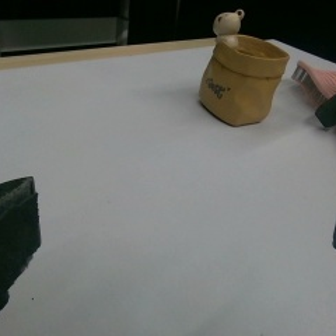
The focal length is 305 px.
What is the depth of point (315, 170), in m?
0.295
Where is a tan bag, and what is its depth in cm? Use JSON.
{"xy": [243, 80], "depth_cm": 30.4}
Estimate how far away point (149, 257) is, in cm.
19.1
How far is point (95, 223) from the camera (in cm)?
20.6
